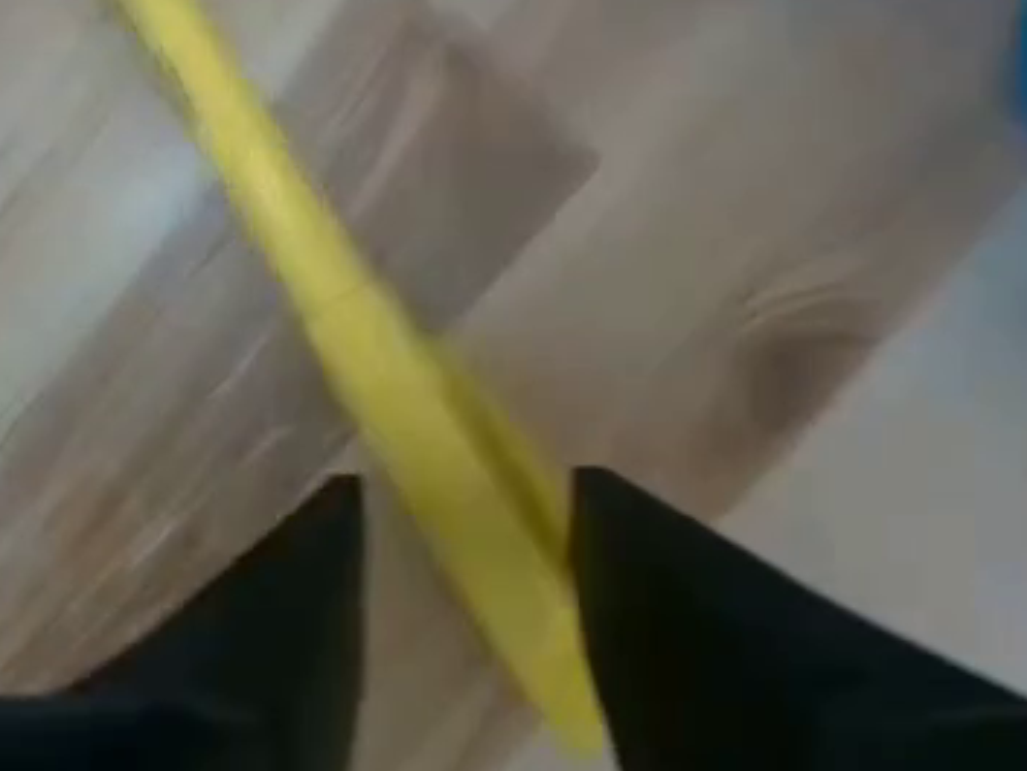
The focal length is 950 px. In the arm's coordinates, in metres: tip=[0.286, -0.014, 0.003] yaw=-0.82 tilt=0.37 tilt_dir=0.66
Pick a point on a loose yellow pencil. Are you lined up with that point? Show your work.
Loose yellow pencil: pixel (309, 280)
Going straight down, the gripper lands at: (452, 498)
Error right in the picture ≈ -0.019 m
Error up in the picture ≈ 0.029 m
Picture right, in the arm's axes = (cos(yaw), sin(yaw)) = (cos(-0.82), sin(-0.82)) = (0.682, -0.731)
Picture up, in the arm's axes = (-sin(yaw), cos(yaw)) = (0.731, 0.682)
Move = error right × picture right + error up × picture up = -0.019 × (0.682, -0.731) + 0.029 × (0.731, 0.682) = (0.008, 0.034) m
New position = tip + move = (0.286, -0.014) + (0.008, 0.034) = (0.294, 0.020) m
Length of the move = √(0.008² + 0.034²) = 0.035 m
Lined up (within 0.02 m)? 0.035 ≥ 0.02, so no
